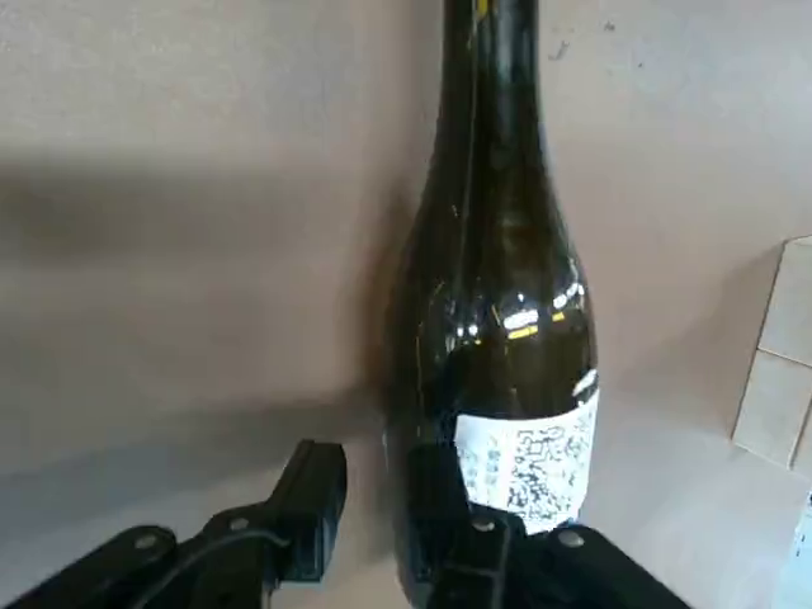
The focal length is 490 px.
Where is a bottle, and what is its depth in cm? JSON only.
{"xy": [491, 368], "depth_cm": 15.9}
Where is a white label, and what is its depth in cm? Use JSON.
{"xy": [525, 468], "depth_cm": 16.5}
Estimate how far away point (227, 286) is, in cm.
18.0
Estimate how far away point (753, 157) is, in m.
0.34
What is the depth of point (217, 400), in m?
0.19
